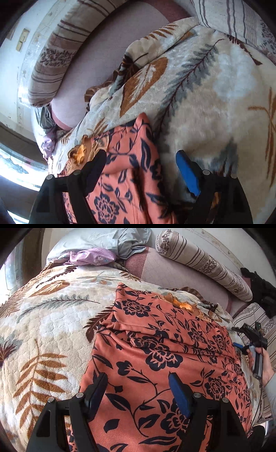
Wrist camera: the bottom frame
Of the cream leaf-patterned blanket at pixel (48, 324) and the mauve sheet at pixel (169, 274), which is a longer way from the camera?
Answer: I'd go with the mauve sheet.
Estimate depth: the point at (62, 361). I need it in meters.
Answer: It's 0.131 meters away.
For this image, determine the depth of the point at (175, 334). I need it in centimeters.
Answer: Looks like 21.0 centimeters.
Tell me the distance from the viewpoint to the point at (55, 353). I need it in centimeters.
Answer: Looks like 13.3 centimeters.
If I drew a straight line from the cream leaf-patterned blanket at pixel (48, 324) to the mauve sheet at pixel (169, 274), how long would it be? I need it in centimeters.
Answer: My estimate is 56.5 centimeters.
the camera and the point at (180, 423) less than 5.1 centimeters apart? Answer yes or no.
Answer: No
